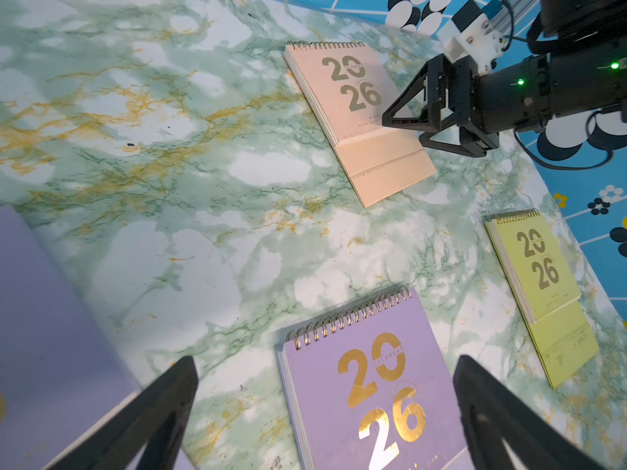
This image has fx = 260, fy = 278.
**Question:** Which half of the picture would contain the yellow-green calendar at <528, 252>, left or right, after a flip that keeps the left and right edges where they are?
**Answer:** Right.

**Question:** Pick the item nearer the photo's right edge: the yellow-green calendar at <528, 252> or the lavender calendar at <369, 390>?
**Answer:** The yellow-green calendar.

